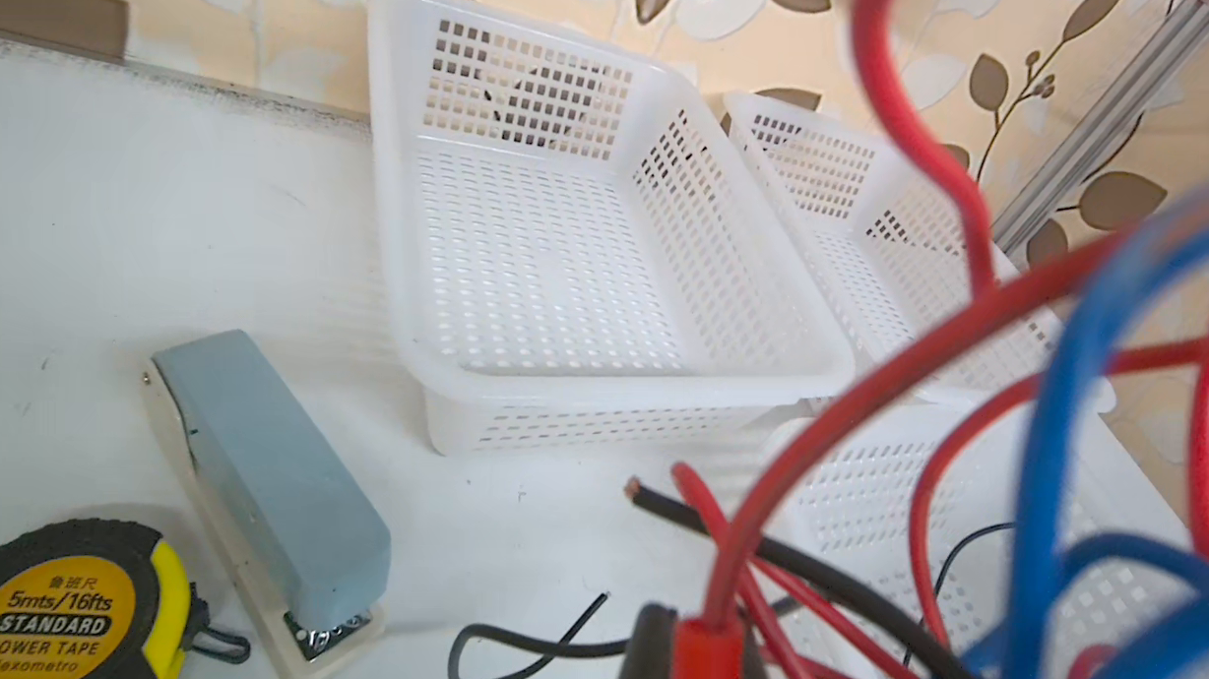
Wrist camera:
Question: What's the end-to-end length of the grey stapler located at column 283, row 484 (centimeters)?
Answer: 14.4 centimeters

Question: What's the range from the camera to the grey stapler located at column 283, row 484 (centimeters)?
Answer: 25.3 centimeters

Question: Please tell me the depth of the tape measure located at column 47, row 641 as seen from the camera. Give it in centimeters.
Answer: 21.3 centimeters

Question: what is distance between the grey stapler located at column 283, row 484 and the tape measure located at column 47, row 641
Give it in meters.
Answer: 0.074 meters

